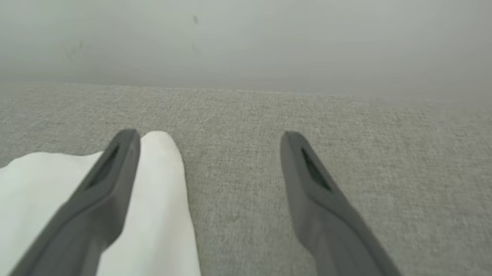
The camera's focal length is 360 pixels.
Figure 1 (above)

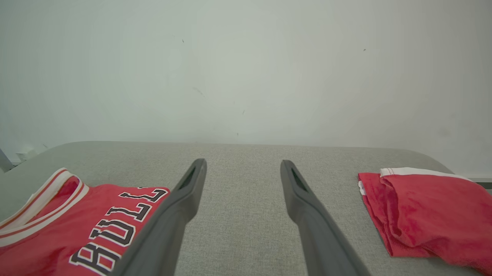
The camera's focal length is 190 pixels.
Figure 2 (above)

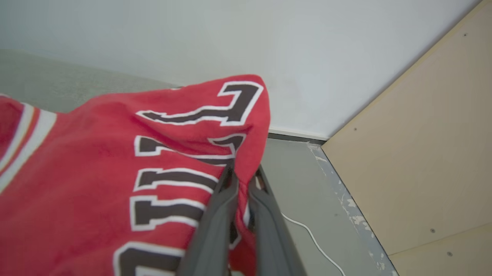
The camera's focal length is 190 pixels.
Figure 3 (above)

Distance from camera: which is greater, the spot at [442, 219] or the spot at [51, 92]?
The spot at [442, 219]
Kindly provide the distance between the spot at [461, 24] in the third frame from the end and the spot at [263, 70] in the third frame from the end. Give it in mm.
226 millimetres
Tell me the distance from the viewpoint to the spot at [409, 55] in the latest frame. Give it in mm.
523 millimetres
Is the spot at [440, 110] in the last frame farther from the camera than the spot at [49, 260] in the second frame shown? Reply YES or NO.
YES
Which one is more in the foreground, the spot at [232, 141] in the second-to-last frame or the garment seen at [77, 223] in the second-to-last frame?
The garment seen at [77, 223] in the second-to-last frame
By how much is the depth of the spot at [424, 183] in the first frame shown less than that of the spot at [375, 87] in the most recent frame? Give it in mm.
465 millimetres
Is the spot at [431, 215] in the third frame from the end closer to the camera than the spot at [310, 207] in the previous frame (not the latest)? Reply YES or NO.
NO
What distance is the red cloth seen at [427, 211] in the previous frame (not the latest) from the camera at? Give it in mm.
226 millimetres
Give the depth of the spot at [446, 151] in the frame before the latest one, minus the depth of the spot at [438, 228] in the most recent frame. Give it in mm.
185 millimetres
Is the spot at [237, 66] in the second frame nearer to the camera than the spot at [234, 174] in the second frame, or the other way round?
The spot at [234, 174] in the second frame
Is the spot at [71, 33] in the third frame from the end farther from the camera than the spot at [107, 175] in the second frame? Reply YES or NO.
YES
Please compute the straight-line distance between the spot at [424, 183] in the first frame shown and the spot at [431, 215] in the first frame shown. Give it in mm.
15 millimetres
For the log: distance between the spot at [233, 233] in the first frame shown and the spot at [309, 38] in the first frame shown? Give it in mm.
347 millimetres
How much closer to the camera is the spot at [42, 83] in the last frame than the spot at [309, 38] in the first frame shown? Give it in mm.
216 millimetres
